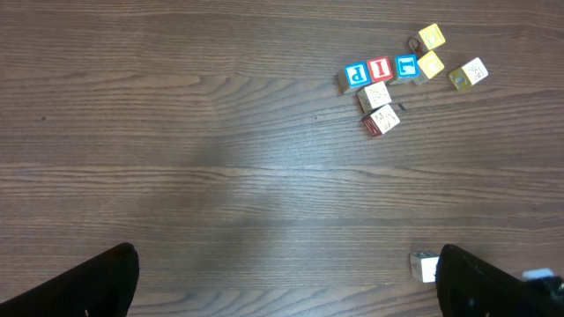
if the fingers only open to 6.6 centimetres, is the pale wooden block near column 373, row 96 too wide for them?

no

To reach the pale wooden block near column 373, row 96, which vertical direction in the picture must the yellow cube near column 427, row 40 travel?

down

